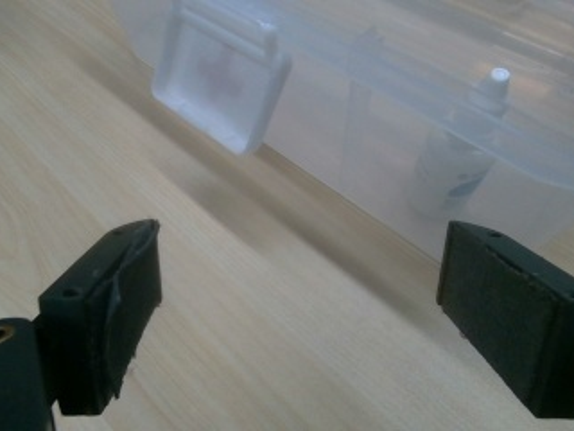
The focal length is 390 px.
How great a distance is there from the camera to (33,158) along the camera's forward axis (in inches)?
9.71

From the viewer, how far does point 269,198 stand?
0.22 metres

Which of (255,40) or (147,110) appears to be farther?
(147,110)

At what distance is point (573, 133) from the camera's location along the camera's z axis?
23.5cm

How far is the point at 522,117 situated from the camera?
0.24 metres

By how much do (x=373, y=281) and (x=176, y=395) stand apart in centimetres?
10.9

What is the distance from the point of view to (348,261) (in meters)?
0.20

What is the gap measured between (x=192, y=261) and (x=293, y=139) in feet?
0.32

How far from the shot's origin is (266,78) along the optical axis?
0.16m

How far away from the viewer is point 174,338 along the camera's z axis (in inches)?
7.44

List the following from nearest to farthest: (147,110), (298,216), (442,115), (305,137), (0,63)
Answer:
(442,115) < (298,216) < (305,137) < (147,110) < (0,63)

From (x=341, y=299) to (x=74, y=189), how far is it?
0.17 m

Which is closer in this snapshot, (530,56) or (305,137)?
(305,137)

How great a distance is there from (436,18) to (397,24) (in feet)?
0.09

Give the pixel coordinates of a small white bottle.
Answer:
(461, 149)

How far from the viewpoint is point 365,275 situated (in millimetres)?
201

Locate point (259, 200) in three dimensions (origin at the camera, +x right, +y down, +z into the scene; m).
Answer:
(-0.016, -0.009, 0.224)

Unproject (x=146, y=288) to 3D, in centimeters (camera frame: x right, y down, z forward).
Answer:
(-3.1, 1.6, 8.4)
